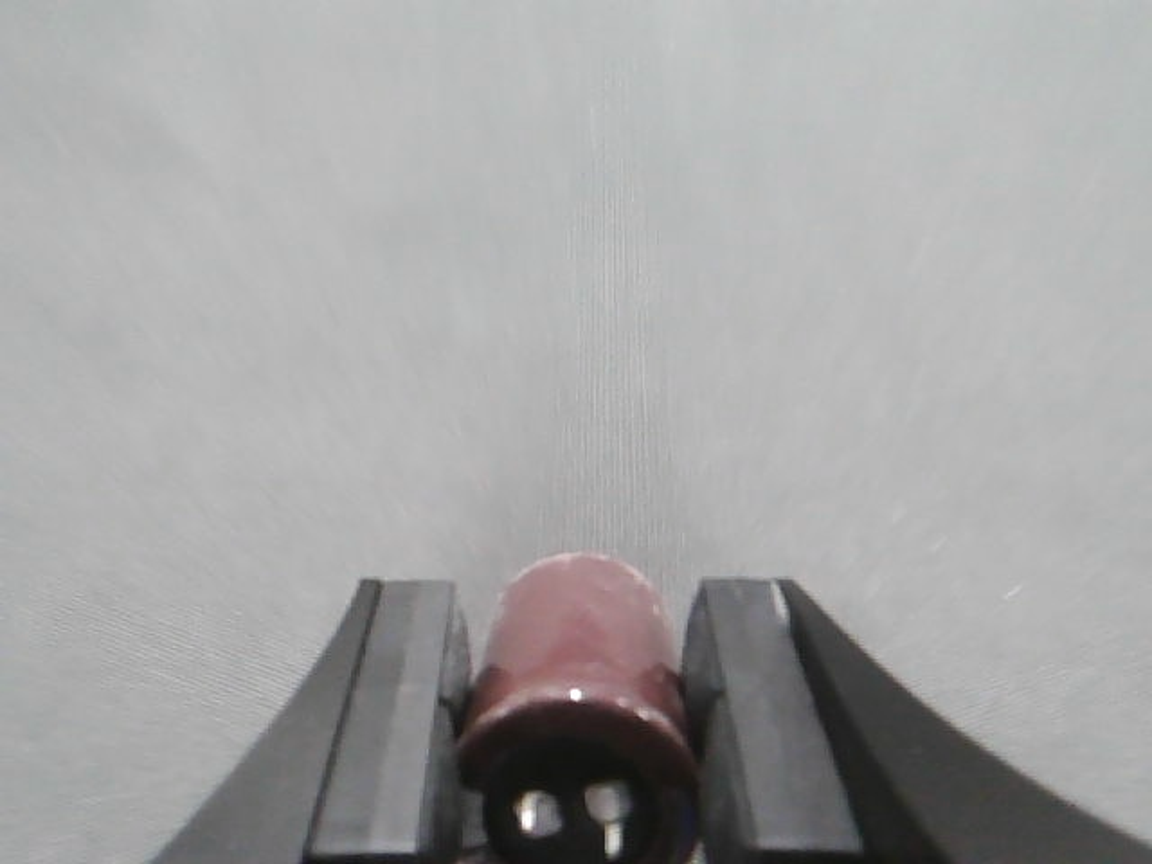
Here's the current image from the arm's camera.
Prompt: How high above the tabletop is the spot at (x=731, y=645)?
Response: 19.2 cm

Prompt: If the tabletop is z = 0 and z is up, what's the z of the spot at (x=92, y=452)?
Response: 0.0 cm

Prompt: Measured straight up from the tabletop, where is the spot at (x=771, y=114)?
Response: 0.0 cm

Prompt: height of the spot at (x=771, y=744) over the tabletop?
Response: 20.0 cm

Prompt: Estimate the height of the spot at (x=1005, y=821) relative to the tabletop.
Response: 21.5 cm

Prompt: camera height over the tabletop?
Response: 28.8 cm

